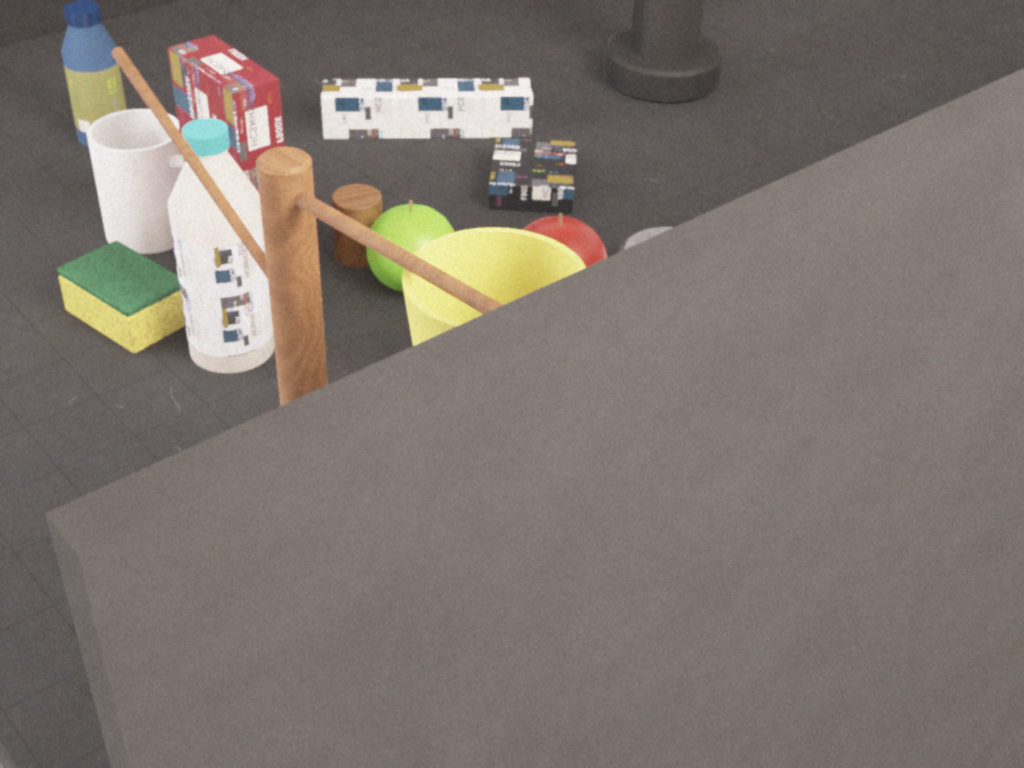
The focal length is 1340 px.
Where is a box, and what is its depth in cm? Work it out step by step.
Position in the image: (533, 176)
Edge pixels: (491, 173), (574, 178)
Span in the image = √((574 - 491)² + (178 - 173)²) = 83 px
True span ≈ 7.4 cm
Distance = focal length × true span / span in the image = 1340 × 7.4 / 83 = 119.5 cm
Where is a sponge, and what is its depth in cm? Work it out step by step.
Position in the image: (123, 295)
Edge pixels: (73, 261), (178, 329)
Span in the image = √((178 - 73)² + (329 - 261)²) = 125 px
True span ≈ 9.6 cm
Distance = focal length × true span / span in the image = 1340 × 9.6 / 125 = 102.9 cm
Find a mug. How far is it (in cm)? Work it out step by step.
Position in the image: (135, 178)
Edge pixels: (128, 110), (155, 252)
Span in the image = √((155 - 128)² + (252 - 110)²) = 145 px
True span ≈ 12.0 cm
Distance = focal length × true span / span in the image = 1340 × 12.0 / 145 = 110.9 cm
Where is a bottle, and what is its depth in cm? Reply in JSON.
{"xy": [90, 67], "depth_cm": 120.1}
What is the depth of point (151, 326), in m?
1.003
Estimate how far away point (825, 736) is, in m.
0.830
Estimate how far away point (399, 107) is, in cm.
126.0
